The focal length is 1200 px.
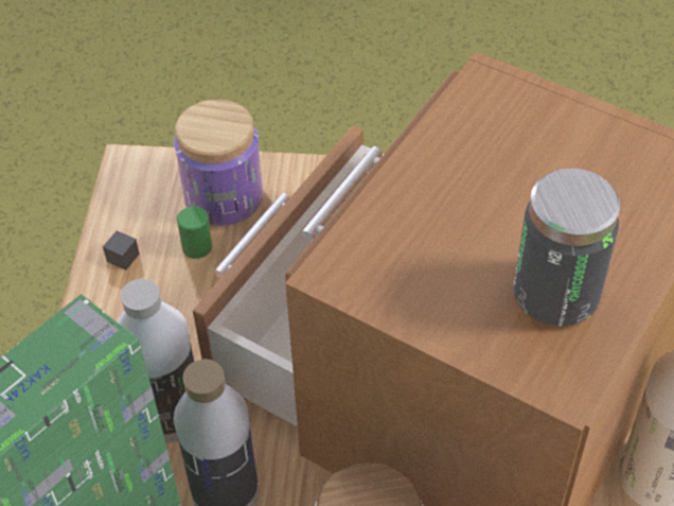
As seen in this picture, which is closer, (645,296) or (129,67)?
(645,296)

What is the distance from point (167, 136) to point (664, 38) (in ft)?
3.40

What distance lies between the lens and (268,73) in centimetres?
244.2

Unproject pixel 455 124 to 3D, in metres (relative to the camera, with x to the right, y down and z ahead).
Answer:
(0.093, -0.101, 0.949)

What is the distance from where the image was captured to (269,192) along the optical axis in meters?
1.24

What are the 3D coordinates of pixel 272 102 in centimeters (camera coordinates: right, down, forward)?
(-12.7, -29.8, 239.0)

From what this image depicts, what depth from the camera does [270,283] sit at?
106.9 centimetres

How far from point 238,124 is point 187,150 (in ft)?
0.18

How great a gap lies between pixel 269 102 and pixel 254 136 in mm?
1243

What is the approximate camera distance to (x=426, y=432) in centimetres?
88.8

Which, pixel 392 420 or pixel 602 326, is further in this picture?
pixel 392 420

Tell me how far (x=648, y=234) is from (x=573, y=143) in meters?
0.10

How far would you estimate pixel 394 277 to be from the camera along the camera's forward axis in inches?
33.63

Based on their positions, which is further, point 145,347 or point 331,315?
point 145,347

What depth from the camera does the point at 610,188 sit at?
30.21 inches

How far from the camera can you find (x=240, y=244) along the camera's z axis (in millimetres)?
1103

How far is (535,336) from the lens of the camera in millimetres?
820

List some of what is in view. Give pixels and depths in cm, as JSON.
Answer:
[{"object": "jar", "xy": [566, 246], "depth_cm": 75.9}, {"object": "bottle", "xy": [216, 445], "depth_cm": 90.5}, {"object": "block", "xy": [121, 249], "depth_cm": 116.0}]
